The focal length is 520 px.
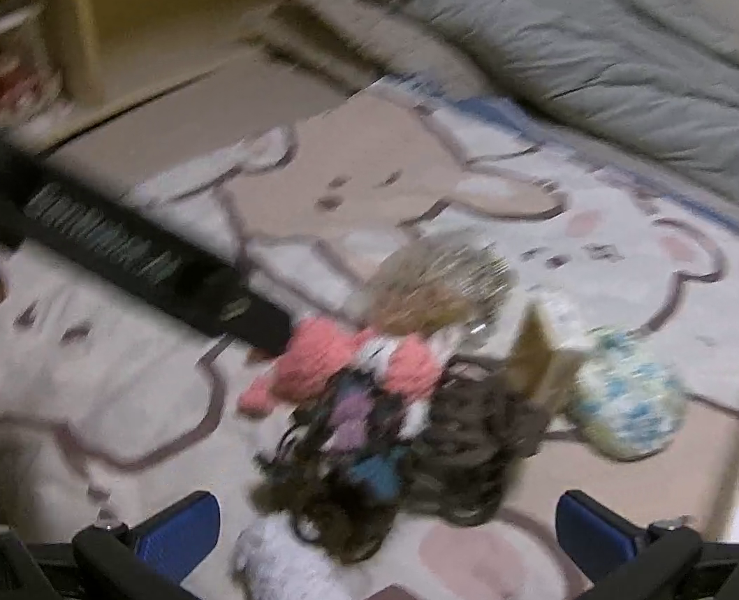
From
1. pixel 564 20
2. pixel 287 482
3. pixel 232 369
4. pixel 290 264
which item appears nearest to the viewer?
pixel 287 482

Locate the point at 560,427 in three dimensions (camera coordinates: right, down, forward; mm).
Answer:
(125, 81, 318)

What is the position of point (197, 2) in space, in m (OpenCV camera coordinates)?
(-0.391, -0.687, 0.999)

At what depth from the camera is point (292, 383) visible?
32.0 cm

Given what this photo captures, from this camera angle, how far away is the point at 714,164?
628 mm

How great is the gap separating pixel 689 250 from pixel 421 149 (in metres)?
0.341

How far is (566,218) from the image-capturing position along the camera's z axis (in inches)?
20.38

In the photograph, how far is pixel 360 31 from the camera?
0.791 meters

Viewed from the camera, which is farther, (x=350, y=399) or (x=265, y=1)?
(x=265, y=1)

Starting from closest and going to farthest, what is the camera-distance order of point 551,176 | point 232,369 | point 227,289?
point 227,289 → point 232,369 → point 551,176

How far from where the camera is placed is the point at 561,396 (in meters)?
0.297

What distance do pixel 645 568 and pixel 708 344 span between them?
15.79 inches

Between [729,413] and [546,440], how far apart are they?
6.48 inches

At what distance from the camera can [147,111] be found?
78.0 centimetres

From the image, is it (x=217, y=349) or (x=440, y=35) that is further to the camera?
(x=440, y=35)

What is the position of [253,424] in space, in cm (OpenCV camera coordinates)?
(-7.5, 7.8, 32.1)

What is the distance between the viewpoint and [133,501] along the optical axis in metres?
0.265

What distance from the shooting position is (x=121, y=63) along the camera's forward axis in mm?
890

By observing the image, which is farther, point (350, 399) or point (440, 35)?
point (440, 35)

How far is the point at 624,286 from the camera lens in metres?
0.435

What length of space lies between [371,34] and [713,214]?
0.587m

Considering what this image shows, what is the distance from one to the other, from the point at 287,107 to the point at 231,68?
0.754 ft

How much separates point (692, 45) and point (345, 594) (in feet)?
3.473
